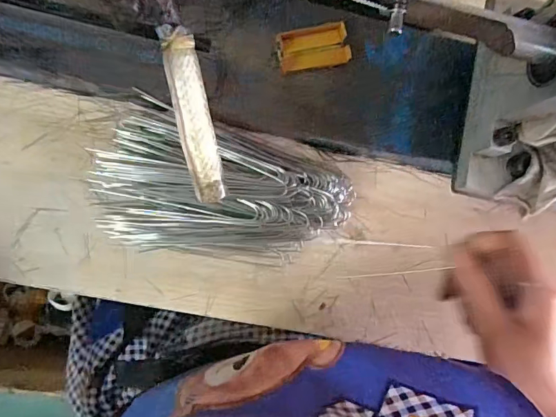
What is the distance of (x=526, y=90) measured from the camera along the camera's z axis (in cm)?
25.4

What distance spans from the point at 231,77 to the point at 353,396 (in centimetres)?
23.7

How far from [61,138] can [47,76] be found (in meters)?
0.048

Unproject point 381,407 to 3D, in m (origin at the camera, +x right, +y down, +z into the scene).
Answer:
(0.056, 0.108, 0.230)

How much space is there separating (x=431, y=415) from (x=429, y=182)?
0.219m

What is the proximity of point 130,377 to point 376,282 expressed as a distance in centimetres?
23.8

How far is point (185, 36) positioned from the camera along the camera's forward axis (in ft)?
0.701

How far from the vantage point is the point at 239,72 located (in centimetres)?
32.5

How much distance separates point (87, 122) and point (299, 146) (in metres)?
0.177

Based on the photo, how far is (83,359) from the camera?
0.404m

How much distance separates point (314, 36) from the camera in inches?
12.55

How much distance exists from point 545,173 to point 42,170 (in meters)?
0.378

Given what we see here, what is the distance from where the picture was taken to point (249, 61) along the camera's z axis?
324 millimetres

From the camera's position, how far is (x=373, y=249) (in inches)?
14.69

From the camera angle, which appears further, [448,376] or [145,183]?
[145,183]

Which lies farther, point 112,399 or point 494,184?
point 112,399

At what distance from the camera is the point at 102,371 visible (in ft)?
1.277

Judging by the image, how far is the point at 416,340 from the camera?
1.235 feet

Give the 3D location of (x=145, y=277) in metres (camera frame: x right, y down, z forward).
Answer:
(-0.109, 0.057, 0.348)

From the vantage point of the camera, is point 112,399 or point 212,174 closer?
point 212,174

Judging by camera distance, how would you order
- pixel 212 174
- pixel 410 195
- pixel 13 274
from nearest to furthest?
pixel 212 174 < pixel 13 274 < pixel 410 195

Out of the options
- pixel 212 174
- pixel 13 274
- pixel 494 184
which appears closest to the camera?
pixel 212 174

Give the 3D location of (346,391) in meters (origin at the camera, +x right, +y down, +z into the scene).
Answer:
(0.039, 0.104, 0.241)
